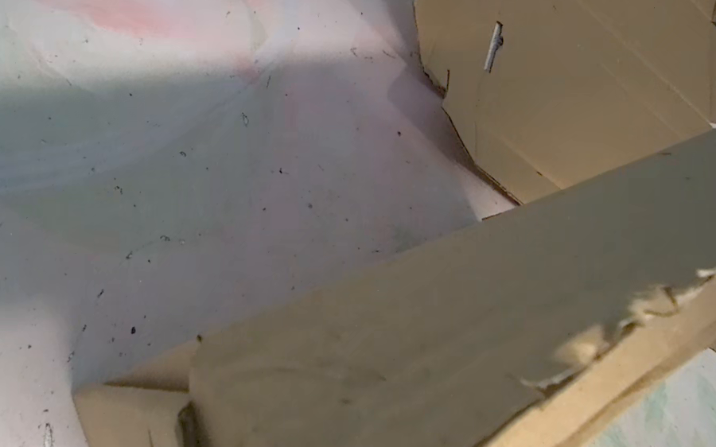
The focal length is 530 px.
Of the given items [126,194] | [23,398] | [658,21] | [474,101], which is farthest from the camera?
[658,21]

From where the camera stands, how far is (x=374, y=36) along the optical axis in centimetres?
40.3

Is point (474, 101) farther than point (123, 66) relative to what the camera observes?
Yes

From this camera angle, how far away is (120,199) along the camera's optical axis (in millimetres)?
262

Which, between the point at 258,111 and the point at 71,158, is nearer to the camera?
the point at 71,158

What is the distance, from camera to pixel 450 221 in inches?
15.41

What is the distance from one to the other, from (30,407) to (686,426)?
470 mm

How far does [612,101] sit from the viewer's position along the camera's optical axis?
1.813 feet

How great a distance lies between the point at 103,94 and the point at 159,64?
3.9 centimetres

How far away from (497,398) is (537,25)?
19.22 inches

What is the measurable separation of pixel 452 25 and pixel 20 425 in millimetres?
398

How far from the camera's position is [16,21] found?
0.254 meters

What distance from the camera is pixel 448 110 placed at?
39.5 centimetres

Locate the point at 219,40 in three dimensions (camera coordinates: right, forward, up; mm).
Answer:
(-89, 325, 107)

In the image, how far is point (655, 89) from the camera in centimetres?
60.5

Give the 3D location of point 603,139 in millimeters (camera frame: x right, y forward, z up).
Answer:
(208, 525, 69)

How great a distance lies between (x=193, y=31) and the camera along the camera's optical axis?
12.45 inches

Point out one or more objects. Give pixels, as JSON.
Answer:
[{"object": "box", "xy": [460, 355]}]
